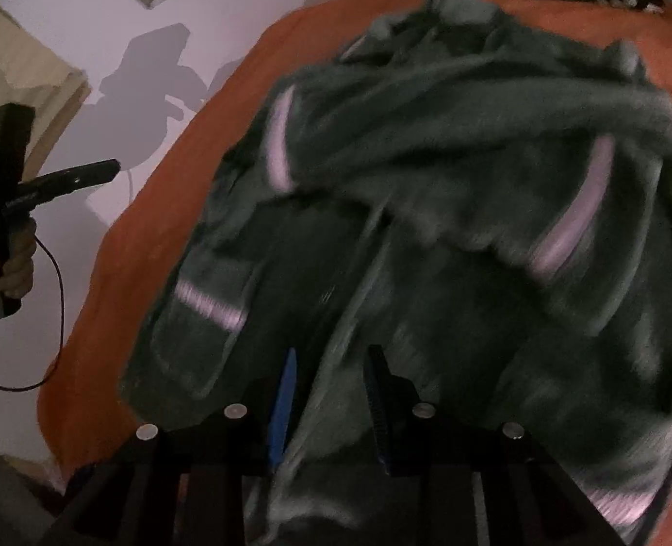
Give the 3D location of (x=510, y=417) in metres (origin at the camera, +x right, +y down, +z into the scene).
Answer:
(0.092, 0.075, 0.123)

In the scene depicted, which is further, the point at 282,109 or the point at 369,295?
the point at 282,109

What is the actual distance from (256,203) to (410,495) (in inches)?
12.12

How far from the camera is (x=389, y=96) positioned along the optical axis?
8.75 inches

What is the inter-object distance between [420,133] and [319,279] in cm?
13.7

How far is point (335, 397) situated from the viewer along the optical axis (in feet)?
0.587

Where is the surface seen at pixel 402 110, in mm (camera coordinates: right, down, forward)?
(55, -133, 214)

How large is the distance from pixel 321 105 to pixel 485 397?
0.281 meters

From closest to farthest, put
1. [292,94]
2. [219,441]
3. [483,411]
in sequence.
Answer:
[219,441] → [483,411] → [292,94]

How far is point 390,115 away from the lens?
0.724ft

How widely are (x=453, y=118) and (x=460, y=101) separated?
0.021 meters

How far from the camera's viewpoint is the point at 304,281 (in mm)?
243

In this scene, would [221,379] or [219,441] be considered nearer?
[219,441]

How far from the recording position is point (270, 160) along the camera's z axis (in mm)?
279

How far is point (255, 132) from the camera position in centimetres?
33.1

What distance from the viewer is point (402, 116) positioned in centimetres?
21.3

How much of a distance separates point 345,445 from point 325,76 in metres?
0.341

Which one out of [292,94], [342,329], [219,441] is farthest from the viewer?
[292,94]

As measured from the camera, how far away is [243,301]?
262 mm

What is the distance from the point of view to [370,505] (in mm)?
138

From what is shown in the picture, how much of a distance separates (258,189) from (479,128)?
0.795 feet

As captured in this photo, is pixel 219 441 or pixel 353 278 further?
pixel 353 278

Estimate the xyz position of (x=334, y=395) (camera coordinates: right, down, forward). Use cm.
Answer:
(-0.1, 7.8, 18.0)
